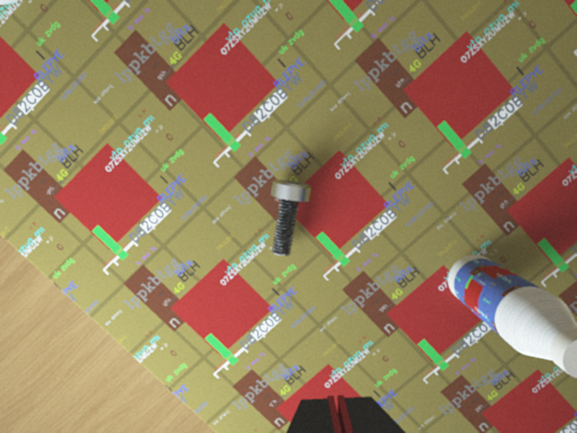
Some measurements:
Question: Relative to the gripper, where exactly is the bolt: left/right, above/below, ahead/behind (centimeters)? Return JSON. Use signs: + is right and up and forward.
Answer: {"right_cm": -0.6, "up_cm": 0.3, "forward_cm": 30.9}

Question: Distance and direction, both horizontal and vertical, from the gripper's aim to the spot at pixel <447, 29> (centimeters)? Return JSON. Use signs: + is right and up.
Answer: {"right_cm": 14.9, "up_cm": 17.8}

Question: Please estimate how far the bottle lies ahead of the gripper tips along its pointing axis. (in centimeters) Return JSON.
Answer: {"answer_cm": 21.5}

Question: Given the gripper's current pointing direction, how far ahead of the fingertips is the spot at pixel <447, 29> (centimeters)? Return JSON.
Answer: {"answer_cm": 33.0}

